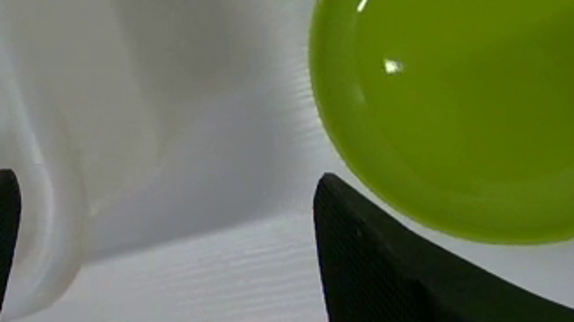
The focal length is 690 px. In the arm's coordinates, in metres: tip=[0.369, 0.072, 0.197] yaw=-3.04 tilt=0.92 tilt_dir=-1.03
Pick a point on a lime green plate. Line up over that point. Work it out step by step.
Lime green plate: pixel (520, 43)
Where the gripper would land: (372, 120)
Error right in the picture ≈ 0.057 m
Error up in the picture ≈ 0.032 m
Picture right, in the arm's axes = (cos(yaw), sin(yaw)) = (cos(-3.04), sin(-3.04)) = (-0.995, -0.101)
Picture up, in the arm's axes = (-sin(yaw), cos(yaw)) = (0.101, -0.995)
Move = error right × picture right + error up × picture up = 0.057 × (-0.995, -0.101) + 0.032 × (0.101, -0.995) = (-0.053, -0.038) m
Goal = tip + move = (0.369, 0.072) + (-0.053, -0.038) = (0.316, 0.034) m
Length of the move = √((-0.053)² + (-0.038)²) = 0.065 m
Already lined up (within 0.02 m)? 0.065 ≥ 0.02, so no
